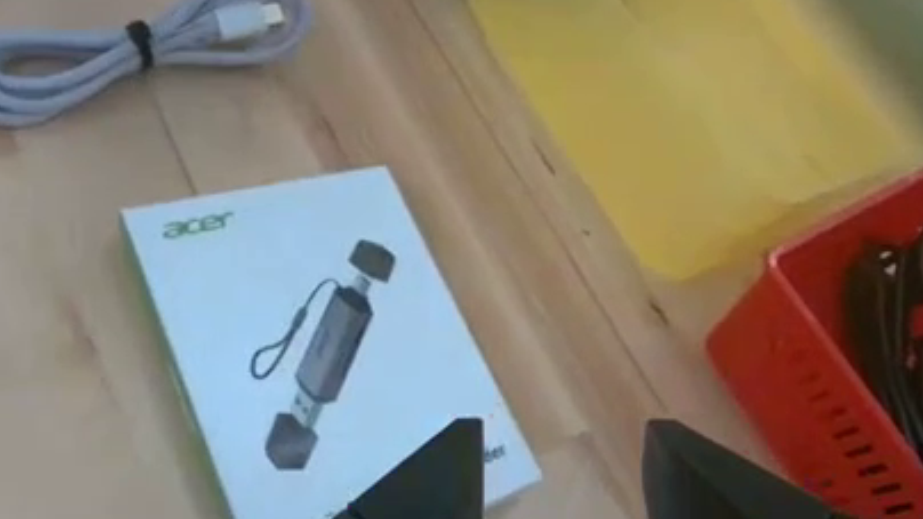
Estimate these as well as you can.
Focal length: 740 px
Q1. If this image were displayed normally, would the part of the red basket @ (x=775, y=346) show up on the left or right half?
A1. right

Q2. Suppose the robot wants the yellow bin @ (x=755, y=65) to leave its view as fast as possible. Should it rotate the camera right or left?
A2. left

